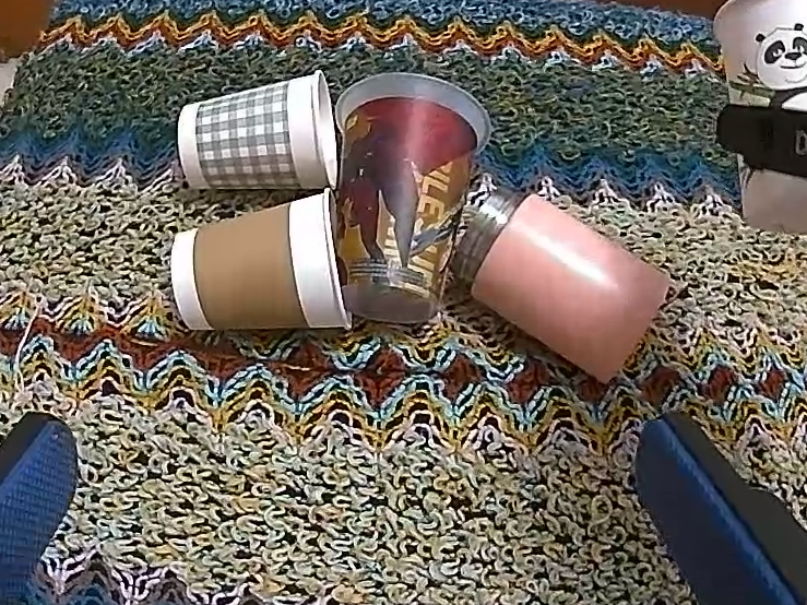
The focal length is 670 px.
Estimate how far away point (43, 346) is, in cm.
35.1
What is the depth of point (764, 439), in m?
0.32
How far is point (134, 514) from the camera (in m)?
0.30
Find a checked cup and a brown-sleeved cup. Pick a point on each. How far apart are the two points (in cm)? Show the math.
Checked cup: pixel (250, 142), depth ≈ 36.8 cm
Brown-sleeved cup: pixel (256, 268), depth ≈ 31.7 cm
Difference across the image ≈ 6.7 cm
Depth difference = 36.8 − 31.7 = 5.1 cm
Total distance = √(difference across the image² + depth difference²) = √(6.7² + 5.1²) = 8.4 cm
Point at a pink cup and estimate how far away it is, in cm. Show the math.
Location: (561, 284)
Edge pixels: (520, 327), (586, 225)
Apparent size = √((586 − 520)² + (327 − 225)²) = 121 px
True size ≈ 6.1 cm
Distance = focal length × true size / apparent size = 670 × 6.1 / 121 = 33.8 cm
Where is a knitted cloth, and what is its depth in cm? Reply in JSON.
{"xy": [348, 590], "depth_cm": 28.4}
